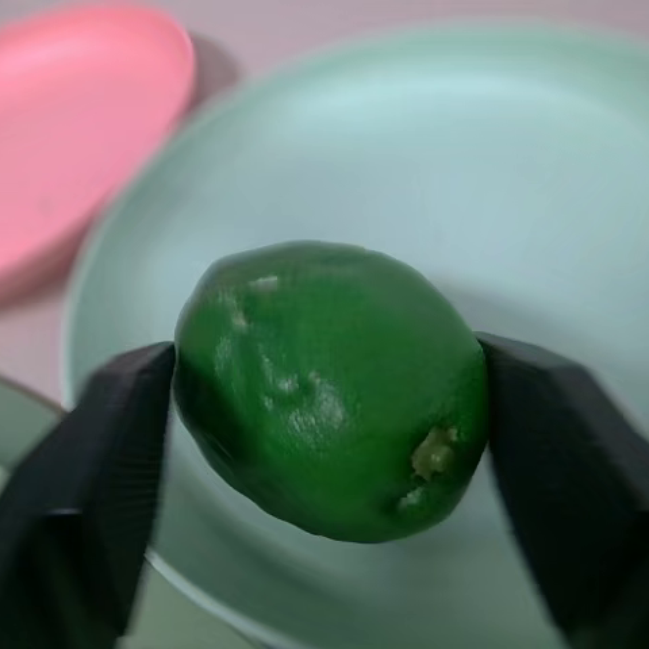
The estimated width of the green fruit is 5.9 cm.
